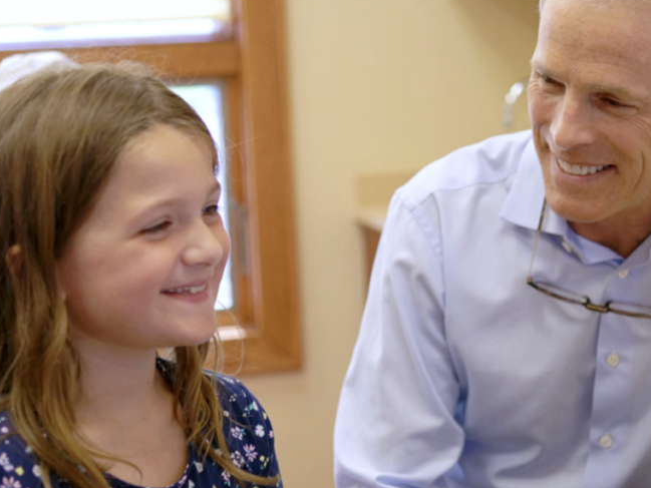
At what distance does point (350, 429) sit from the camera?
139cm

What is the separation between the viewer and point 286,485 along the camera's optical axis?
2808mm

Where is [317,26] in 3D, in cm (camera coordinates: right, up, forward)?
(-2, 58, 272)

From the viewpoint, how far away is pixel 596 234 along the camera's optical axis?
141 centimetres

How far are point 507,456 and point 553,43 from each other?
1.90 ft

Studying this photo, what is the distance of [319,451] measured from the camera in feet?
9.26

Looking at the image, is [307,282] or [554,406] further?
[307,282]

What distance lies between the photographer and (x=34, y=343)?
0.86m

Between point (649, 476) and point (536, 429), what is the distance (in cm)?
18

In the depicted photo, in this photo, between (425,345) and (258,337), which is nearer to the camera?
(425,345)

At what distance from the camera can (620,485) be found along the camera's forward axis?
1382mm

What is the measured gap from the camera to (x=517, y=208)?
143 cm

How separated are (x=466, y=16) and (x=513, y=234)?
5.07ft

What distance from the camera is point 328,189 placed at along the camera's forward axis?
278cm

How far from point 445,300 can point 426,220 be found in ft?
0.39

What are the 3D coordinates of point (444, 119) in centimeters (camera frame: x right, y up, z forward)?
(34, 35, 285)

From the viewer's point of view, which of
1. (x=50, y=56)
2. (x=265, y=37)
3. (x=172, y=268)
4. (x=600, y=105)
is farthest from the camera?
(x=265, y=37)

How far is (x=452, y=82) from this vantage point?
112 inches

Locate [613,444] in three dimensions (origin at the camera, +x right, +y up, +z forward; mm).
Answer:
(402, -280, 1383)

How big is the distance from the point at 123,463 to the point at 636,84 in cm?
80

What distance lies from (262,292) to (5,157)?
1.91 m

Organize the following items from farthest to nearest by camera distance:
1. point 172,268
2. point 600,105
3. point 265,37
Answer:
point 265,37, point 600,105, point 172,268
